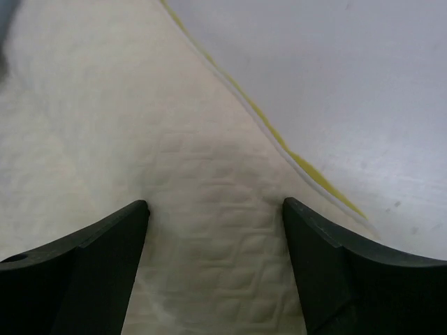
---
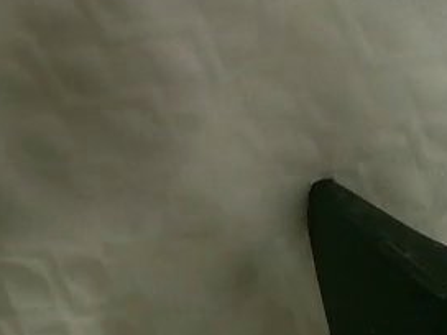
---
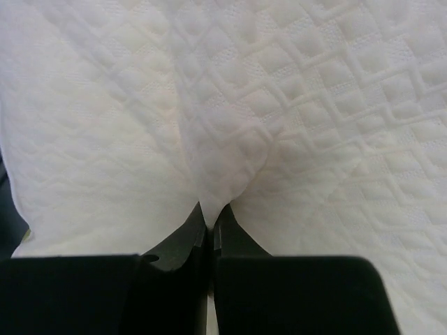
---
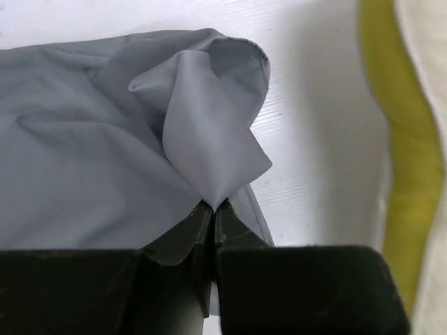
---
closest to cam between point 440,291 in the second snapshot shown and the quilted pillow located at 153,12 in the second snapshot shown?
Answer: point 440,291 in the second snapshot shown
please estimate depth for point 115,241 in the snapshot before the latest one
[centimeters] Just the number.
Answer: 16.7
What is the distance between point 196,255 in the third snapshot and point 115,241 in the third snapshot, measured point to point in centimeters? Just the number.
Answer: 10.8
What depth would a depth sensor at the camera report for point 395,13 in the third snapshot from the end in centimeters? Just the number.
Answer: 13.9
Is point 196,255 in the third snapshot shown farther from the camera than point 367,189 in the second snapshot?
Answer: no
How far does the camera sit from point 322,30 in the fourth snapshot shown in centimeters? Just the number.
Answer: 30.3
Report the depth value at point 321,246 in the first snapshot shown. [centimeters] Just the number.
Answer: 9.1
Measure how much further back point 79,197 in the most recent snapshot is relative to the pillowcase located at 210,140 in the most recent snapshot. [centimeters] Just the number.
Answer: 15.7
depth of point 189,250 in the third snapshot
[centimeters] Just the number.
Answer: 7.9
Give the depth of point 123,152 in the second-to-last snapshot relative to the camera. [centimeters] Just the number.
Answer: 14.9
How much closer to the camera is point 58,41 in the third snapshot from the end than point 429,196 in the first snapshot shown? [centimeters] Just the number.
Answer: 2.9
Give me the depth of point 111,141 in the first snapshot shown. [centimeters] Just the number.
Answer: 16.1
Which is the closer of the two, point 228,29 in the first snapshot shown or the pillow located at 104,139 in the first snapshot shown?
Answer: pillow located at 104,139 in the first snapshot shown
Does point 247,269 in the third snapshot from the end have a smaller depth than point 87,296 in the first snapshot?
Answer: no
